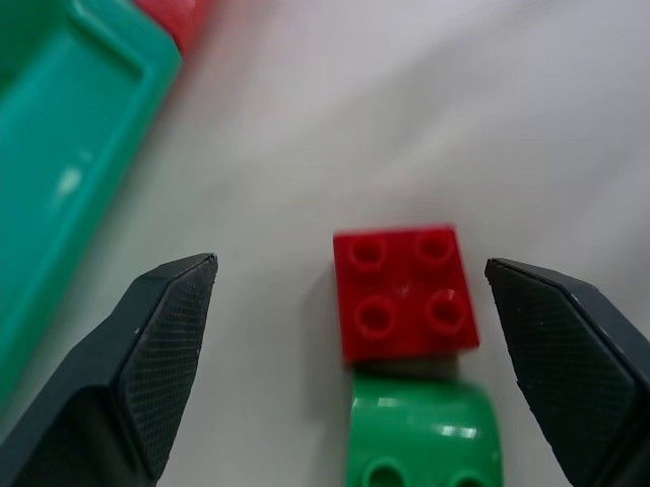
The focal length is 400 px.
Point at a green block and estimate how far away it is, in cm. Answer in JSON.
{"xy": [420, 446], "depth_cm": 8.6}
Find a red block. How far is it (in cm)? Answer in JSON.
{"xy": [405, 290], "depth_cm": 10.2}
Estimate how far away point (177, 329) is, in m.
0.074
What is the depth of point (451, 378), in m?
0.102
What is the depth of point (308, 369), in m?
0.106
